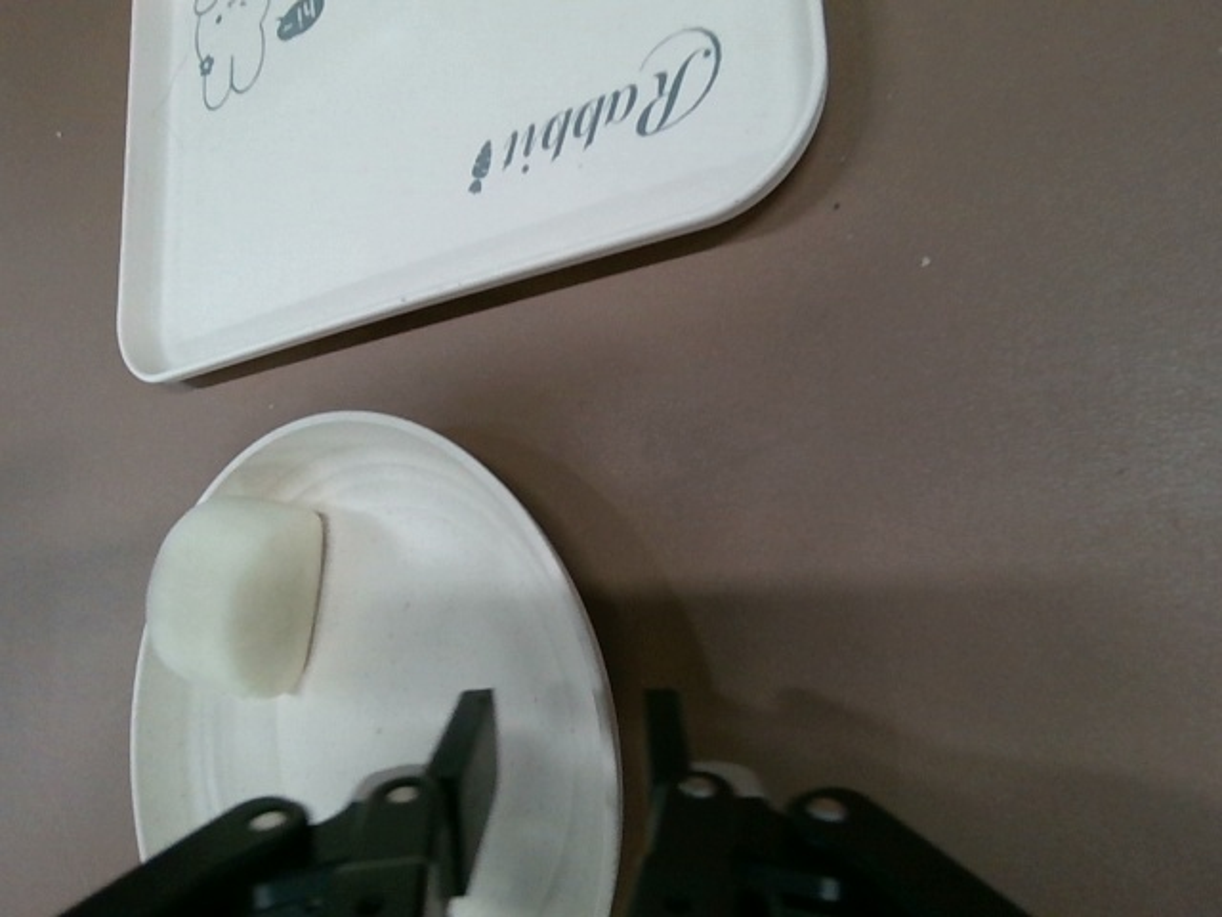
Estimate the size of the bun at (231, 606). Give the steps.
True size ≈ 5.7 cm
Edge pixels: (220, 688), (247, 497)
Apparent size = √((247 - 220)² + (688 - 497)²) = 193 px
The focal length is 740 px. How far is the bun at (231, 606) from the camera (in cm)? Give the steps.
Depth = focal length × true size / apparent size = 740 × 5.7 / 193 = 21.9 cm
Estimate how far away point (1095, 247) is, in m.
0.152
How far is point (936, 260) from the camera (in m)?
0.167
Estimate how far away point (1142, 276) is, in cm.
14.8
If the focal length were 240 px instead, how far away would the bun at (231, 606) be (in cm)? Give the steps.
Depth = focal length × true size / apparent size = 240 × 5.7 / 193 = 7.1 cm
